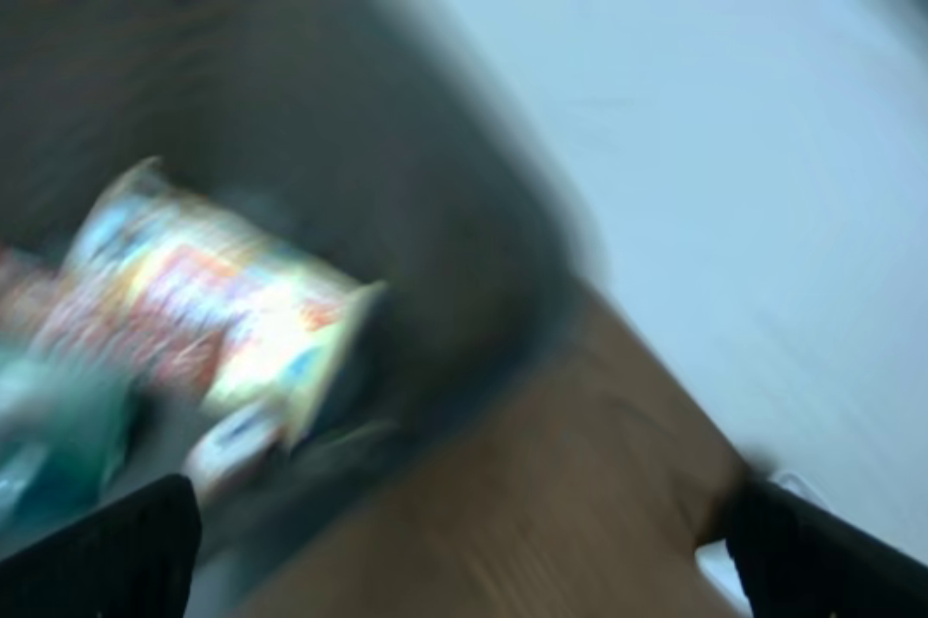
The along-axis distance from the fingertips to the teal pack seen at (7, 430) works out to 20.1 centimetres.
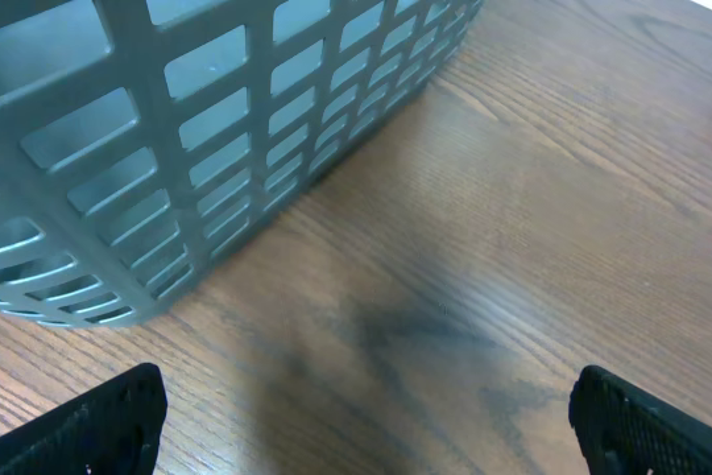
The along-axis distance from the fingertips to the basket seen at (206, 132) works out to 7.1 centimetres.
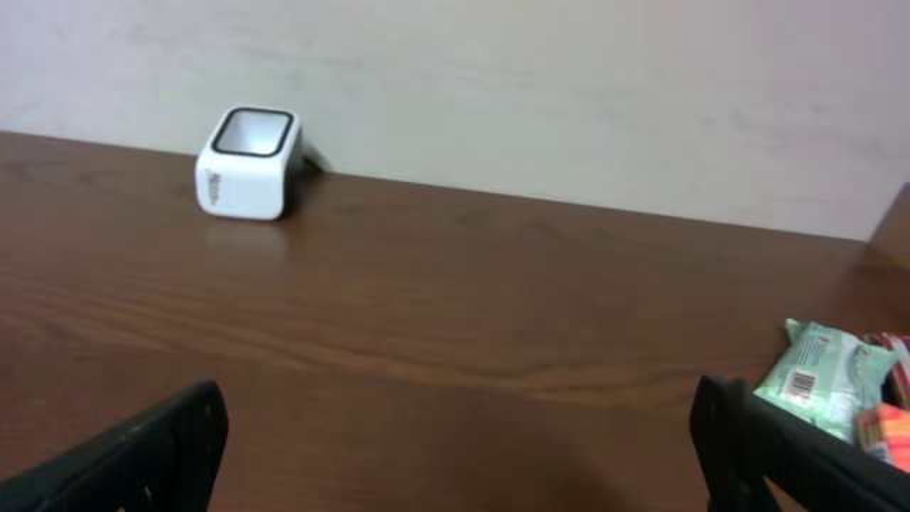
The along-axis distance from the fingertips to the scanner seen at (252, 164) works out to 36.8 centimetres.
